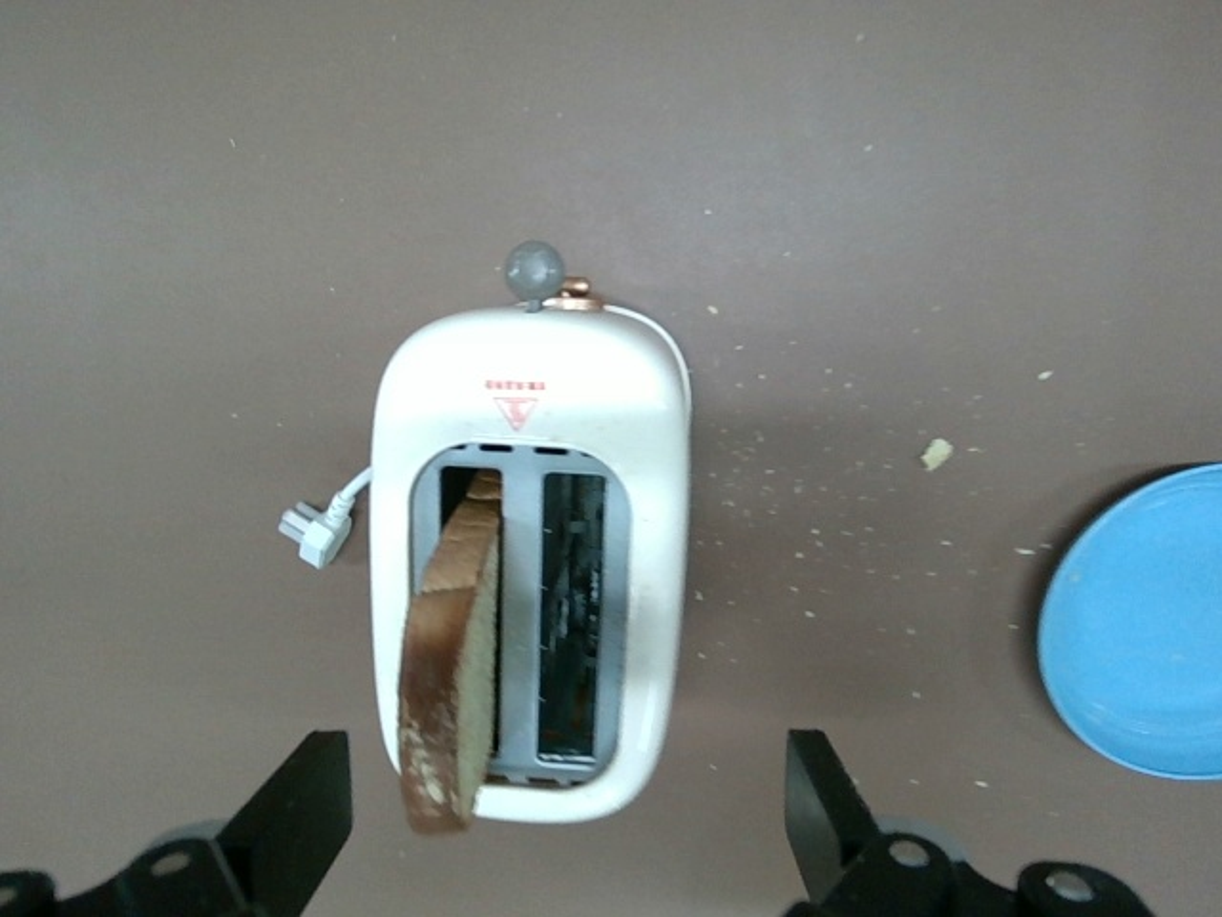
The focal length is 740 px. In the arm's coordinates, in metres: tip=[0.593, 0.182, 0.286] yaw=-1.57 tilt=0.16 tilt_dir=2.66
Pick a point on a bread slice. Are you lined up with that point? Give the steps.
Bread slice: at (447, 673)
Spot straight below the gripper: (616, 544)
Error right in the picture ≈ -0.049 m
Error up in the picture ≈ -0.018 m
Picture right, in the arm's axes = (cos(yaw), sin(yaw)) = (cos(-1.57), sin(-1.57)) = (0.001, -1.000)
Picture up, in the arm's axes = (-sin(yaw), cos(yaw)) = (1.000, 0.001)
Move = error right × picture right + error up × picture up = -0.049 × (0.001, -1.000) + (-0.018) × (1.000, 0.001) = (-0.018, 0.049) m
Goal = tip + move = (0.593, 0.182) + (-0.018, 0.049) = (0.575, 0.231) m
Length of the move = √((-0.018)² + 0.049²) = 0.052 m
Lined up (within 0.02 m)? 0.052 ≥ 0.02, so no
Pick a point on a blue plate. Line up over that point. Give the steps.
Blue plate: at (1131, 625)
Spot straight below the gripper: (616, 544)
Error right in the picture ≈ 0.301 m
Error up in the picture ≈ -0.104 m
Picture right, in the arm's axes = (cos(yaw), sin(yaw)) = (cos(-1.57), sin(-1.57)) = (0.001, -1.000)
Picture up, in the arm's axes = (-sin(yaw), cos(yaw)) = (1.000, 0.001)
Move = error right × picture right + error up × picture up = 0.301 × (0.001, -1.000) + (-0.104) × (1.000, 0.001) = (-0.104, -0.301) m
Goal = tip + move = (0.593, 0.182) + (-0.104, -0.301) = (0.489, -0.119) m
Length of the move = √((-0.104)² + (-0.301)²) = 0.318 m
Lined up already (within 0.02 m)? 0.318 ≥ 0.02, so no
